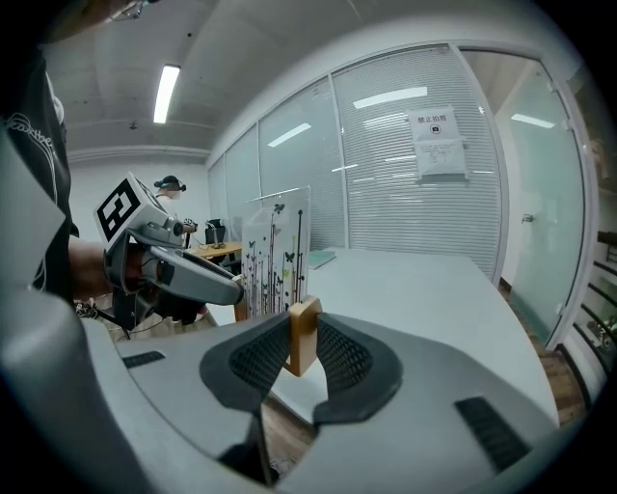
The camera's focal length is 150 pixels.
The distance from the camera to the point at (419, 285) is 18.1 inches.
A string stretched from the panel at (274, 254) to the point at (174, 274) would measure 3.9 inches.
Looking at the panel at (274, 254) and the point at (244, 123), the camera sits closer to the panel at (274, 254).
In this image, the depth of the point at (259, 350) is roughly 2.8 inches.
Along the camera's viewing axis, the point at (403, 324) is 11.8 inches out.
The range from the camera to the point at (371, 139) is 34.1 inches.
